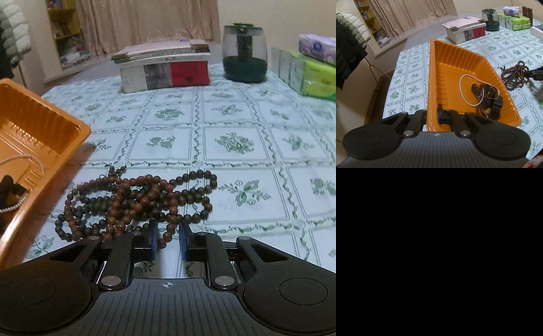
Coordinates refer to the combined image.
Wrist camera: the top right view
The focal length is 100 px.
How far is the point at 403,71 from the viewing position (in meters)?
0.484

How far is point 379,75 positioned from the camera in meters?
1.503

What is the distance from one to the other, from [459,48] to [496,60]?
0.177m

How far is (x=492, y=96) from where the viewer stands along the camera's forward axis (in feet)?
0.636

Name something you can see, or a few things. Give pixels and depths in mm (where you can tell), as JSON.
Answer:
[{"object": "beads", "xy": [515, 76], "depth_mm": 240}, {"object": "pearl strand", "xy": [460, 87]}, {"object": "tablecloth", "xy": [413, 72], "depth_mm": 453}, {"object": "orange tray", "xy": [432, 80], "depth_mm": 144}]

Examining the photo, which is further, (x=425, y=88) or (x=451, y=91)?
(x=425, y=88)

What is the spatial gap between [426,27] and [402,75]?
3.261 ft

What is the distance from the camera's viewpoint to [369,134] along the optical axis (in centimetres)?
4.7

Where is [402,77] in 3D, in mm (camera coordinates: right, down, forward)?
(-166, -19, 448)

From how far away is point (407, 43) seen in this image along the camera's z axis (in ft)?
2.681

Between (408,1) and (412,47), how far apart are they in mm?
1554

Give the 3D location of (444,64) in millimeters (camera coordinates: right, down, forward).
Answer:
(25, -53, 300)

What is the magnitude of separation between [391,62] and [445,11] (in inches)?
56.93

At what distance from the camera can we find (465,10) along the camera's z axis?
1.064 m

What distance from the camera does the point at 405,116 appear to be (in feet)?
0.274

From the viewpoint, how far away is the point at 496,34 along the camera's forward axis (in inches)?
17.98

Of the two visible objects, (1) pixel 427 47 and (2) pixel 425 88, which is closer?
(2) pixel 425 88

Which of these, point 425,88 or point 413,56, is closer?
point 425,88
